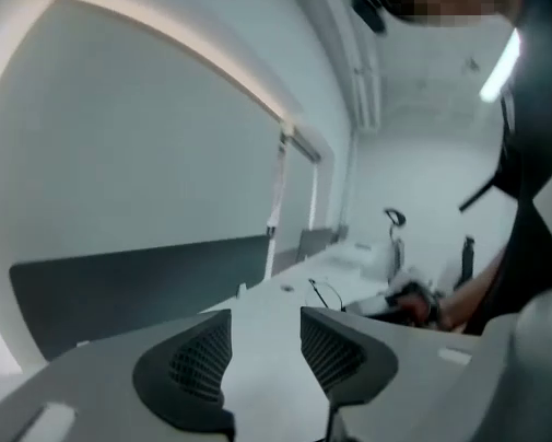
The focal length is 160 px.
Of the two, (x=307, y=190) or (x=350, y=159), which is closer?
(x=307, y=190)

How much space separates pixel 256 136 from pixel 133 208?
2.200 feet

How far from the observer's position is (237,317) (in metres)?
0.50

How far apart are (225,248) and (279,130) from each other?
2.792 feet

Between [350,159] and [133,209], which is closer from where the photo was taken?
[133,209]

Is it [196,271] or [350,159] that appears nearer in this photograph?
[196,271]

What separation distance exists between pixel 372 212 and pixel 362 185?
0.44 meters

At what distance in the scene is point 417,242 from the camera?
1961mm

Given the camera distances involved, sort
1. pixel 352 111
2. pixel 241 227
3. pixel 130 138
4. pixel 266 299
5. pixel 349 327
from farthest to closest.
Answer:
pixel 352 111 → pixel 241 227 → pixel 266 299 → pixel 130 138 → pixel 349 327

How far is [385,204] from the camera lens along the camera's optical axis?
2205mm

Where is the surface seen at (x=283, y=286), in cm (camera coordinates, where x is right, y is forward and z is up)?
(4.1, 79.9, -33.1)

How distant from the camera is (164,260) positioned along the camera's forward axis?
0.36 metres

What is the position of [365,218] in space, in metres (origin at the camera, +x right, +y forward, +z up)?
(1.353, 2.333, 0.053)

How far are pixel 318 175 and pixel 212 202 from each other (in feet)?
4.56

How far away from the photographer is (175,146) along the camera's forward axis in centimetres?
47.5

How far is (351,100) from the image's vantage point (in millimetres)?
1846

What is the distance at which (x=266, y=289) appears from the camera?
29.18 inches

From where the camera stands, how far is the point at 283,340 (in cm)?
42.1

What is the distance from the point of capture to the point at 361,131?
2.37 m

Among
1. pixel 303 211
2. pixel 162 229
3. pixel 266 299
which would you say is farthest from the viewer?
pixel 303 211

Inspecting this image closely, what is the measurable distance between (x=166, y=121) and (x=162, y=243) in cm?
40.0

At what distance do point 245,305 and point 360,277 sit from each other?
821 mm

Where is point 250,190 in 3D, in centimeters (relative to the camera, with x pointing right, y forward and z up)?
(-12.9, 83.7, 15.6)
